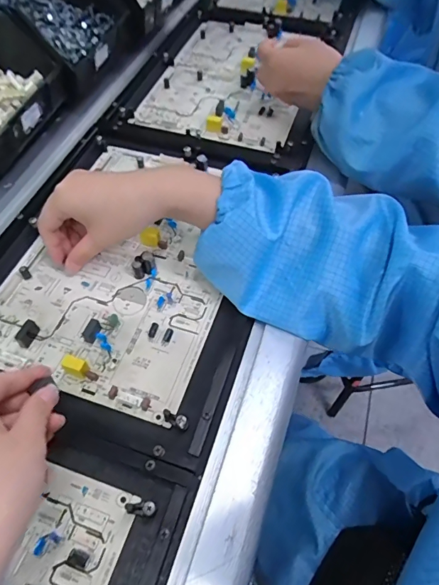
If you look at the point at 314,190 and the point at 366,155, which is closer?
the point at 314,190

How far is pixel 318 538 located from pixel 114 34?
0.652 m

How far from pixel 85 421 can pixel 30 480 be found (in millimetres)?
99

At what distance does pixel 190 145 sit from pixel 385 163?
21.5 cm

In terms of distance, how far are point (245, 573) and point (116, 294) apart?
24.1 cm

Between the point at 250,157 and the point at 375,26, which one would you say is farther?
the point at 375,26

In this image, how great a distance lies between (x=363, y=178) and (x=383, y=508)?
34.4 centimetres

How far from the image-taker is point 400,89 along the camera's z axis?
0.409 meters

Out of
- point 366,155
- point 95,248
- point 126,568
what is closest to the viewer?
point 126,568

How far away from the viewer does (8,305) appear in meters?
0.375

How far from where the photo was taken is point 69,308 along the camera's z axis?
1.223 feet

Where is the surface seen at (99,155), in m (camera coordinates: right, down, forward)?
(-0.143, -0.162, 0.489)

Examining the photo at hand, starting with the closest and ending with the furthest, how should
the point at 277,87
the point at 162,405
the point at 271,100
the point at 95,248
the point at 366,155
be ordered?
the point at 162,405 < the point at 95,248 < the point at 366,155 < the point at 277,87 < the point at 271,100

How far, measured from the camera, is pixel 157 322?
1.197ft

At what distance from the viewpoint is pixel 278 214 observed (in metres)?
0.322

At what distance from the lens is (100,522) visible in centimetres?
28.0

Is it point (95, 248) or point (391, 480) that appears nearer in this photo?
point (95, 248)

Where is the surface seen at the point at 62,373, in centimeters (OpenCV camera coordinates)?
(-12.9, 6.6, 33.7)

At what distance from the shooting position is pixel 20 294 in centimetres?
38.2

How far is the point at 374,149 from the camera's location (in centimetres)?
41.7

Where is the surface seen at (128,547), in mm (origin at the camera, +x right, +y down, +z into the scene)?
(-60, 169, 273)

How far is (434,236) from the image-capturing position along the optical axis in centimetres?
32.0

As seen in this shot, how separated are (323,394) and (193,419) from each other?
803 mm
